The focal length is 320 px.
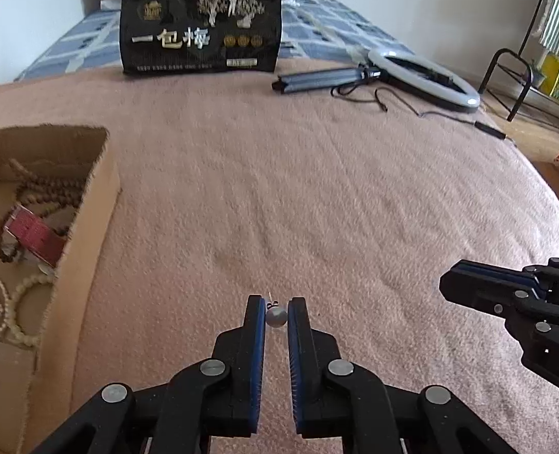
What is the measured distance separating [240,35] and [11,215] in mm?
382

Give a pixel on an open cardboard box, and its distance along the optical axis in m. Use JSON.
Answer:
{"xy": [96, 230], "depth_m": 0.200}

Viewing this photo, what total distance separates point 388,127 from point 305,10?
2.561ft

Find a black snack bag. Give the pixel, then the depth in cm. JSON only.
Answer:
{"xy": [200, 33], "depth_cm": 37.9}

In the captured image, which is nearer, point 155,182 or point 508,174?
point 155,182

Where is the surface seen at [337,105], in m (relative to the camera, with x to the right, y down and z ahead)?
(0.080, -0.167, 0.408)

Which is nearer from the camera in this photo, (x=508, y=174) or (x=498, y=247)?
(x=498, y=247)

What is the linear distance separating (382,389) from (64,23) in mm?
1044

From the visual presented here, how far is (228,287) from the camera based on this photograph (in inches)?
8.51

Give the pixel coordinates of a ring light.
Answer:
(424, 79)

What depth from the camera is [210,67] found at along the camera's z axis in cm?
41.0

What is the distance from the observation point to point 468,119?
480 mm

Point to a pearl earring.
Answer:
(275, 316)

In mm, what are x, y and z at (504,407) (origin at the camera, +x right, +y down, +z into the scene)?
(179, 143, 173)

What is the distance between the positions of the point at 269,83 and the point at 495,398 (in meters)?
0.456

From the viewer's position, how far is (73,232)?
0.155 metres

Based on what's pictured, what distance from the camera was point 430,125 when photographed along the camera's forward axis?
42.6cm

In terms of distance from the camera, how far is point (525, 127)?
4.722 feet

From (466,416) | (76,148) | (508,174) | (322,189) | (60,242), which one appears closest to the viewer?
(466,416)

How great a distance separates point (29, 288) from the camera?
0.581ft

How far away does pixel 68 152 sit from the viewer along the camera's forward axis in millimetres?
226
